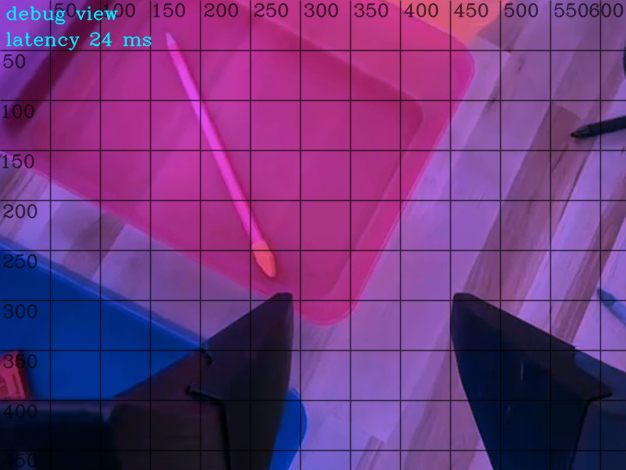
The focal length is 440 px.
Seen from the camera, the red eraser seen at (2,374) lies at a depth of 27.6 cm.
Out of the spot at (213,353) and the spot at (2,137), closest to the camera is the spot at (213,353).
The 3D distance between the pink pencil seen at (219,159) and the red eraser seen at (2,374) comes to 18.9 cm.
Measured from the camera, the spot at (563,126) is 31.8 cm away.
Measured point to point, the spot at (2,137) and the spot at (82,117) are 5.1 cm apart.
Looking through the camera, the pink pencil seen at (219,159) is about 30.4 cm away.
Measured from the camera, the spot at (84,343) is 28.7 cm away.
